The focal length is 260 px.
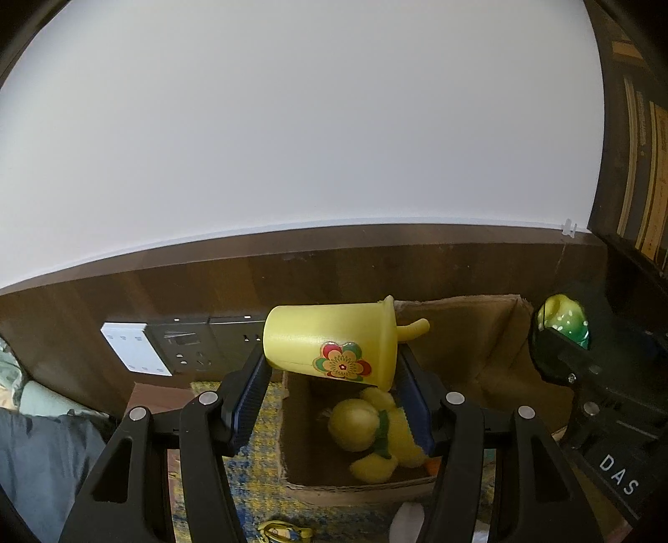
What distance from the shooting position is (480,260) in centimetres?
21.9

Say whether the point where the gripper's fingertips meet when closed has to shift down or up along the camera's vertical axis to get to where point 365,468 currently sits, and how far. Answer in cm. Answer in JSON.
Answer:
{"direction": "down", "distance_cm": 13.0}

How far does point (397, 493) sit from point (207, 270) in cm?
22.0

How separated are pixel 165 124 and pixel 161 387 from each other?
0.361m

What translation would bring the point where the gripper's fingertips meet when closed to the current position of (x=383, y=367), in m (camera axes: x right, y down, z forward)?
(0.019, -0.004, -0.042)

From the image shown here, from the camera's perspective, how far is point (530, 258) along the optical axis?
221 millimetres

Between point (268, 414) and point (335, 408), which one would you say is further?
point (268, 414)

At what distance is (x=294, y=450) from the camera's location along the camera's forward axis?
0.487ft

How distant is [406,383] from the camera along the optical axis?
85 millimetres

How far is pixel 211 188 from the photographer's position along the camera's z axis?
0.207 m

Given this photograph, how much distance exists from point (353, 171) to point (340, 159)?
0.016m

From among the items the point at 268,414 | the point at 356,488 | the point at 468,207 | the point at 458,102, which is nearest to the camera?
the point at 356,488

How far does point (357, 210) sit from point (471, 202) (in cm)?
12.4

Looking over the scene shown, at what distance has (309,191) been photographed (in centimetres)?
21.8

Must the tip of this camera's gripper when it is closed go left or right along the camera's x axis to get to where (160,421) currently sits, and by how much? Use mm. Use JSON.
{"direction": "left", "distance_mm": 54}

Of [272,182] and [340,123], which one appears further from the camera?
[272,182]

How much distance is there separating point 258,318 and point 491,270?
0.783 ft

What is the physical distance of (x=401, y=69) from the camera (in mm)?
157

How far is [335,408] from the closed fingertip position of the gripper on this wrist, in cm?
12.8

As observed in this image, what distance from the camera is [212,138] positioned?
7.13 inches

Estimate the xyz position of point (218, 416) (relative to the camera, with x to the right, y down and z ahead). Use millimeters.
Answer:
(-35, 41, 66)

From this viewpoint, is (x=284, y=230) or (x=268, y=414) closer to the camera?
(x=284, y=230)

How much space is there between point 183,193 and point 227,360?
188 mm

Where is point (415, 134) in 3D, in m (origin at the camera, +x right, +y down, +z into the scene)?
(0.075, -0.132, 0.193)

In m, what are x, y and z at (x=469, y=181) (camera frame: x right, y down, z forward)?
(0.140, -0.103, 0.218)

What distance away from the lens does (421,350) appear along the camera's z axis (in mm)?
247

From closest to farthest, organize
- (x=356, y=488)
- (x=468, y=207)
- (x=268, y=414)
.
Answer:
(x=356, y=488)
(x=468, y=207)
(x=268, y=414)
